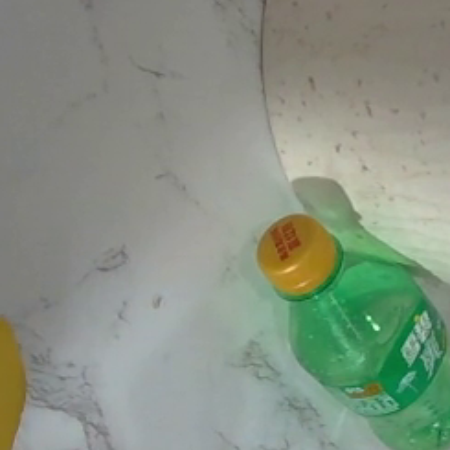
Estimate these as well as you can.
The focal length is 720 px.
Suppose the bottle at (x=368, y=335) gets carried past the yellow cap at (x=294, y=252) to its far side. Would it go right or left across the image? Left.
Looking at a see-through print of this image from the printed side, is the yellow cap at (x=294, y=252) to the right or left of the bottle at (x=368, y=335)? Left.
